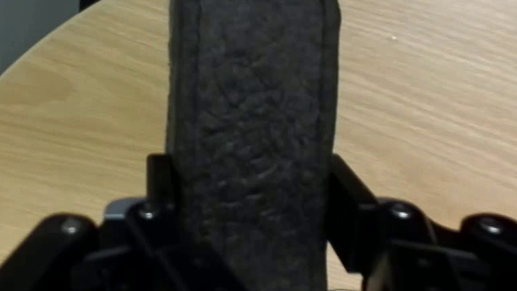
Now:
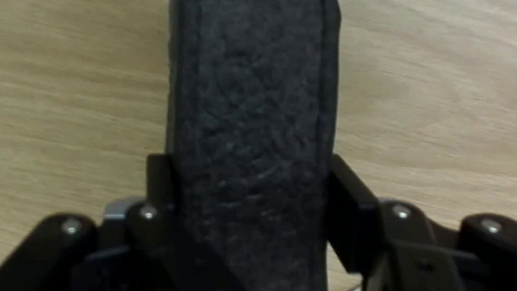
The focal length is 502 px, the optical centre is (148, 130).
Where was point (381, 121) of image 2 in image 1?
hidden
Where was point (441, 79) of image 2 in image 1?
[365, 162]
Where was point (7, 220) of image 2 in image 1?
hidden
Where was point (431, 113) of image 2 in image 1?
hidden
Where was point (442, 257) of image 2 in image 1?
on the gripper
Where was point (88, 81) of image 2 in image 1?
[130, 150]
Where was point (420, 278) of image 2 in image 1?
on the gripper
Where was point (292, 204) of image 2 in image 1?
moved
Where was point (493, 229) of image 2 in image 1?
on the gripper
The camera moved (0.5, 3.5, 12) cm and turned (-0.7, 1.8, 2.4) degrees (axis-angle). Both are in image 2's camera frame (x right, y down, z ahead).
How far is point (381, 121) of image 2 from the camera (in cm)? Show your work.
Match in image 1: hidden, so can't triangulate
Estimated depth: about 23.8 cm
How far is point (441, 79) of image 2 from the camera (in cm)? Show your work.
Match in image 1: (365, 162)
Lens distortion: small
Without the rotation = (365, 162) rotated by (0.7, -1.8, -2.4) degrees = (347, 147)
Parallax in x = 347 - 441 = -94 px
Pixels from centre = 347 - 148 = 199 px
Depth = (focal length * move right - pixels from centre * move ahead) / parallax = (502 * 0.5 - 199 * 12) / (-94) = (251 - 2388) / (-94) = -2137 / (-94) = 22.7 cm
